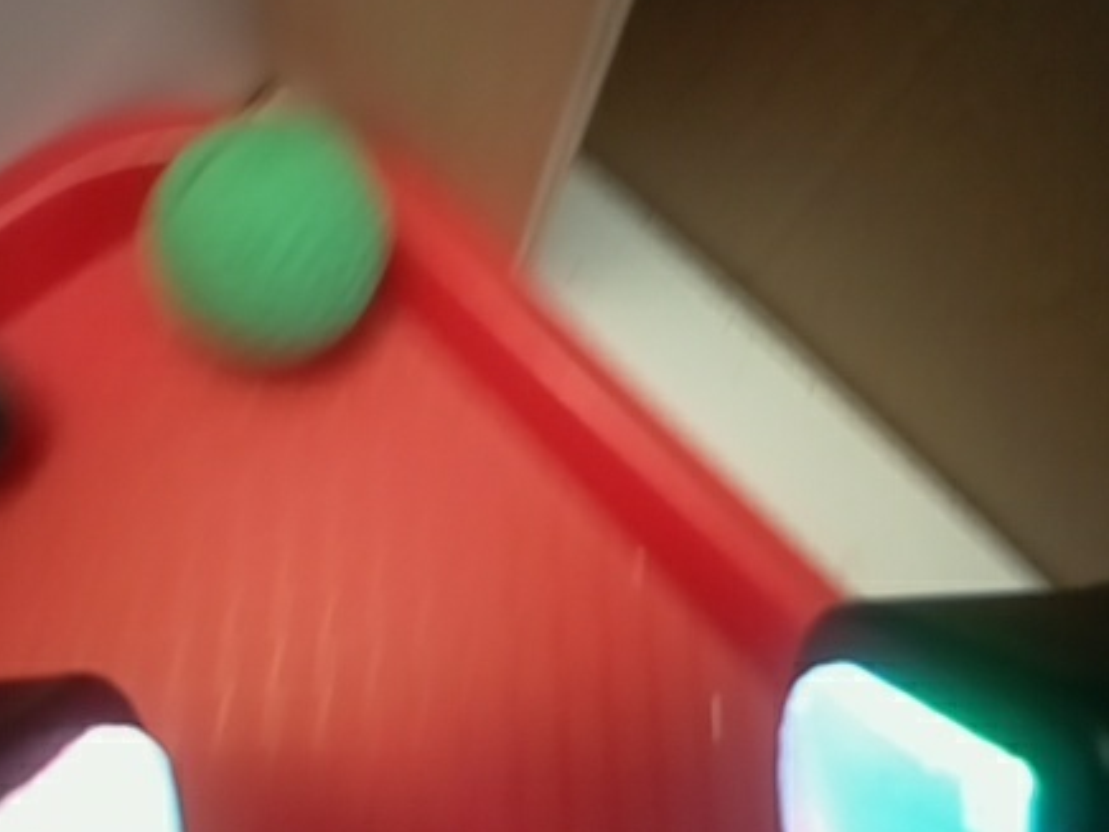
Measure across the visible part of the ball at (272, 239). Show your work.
Actual span ≈ 3.9 cm
Endpoints: (217, 128), (326, 347)
Span in pixels = sqrt((326 - 217)^2 + (347 - 128)^2) = 245 px
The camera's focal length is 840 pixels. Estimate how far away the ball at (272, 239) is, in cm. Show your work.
Depth = focal length * actual span / span in pixels = 840 * 3.9 / 245 = 13.4 cm
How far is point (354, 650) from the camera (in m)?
0.134
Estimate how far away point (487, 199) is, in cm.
14.6
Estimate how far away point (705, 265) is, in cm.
17.6
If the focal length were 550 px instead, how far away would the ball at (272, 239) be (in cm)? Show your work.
Depth = focal length * actual span / span in pixels = 550 * 3.9 / 245 = 8.8 cm
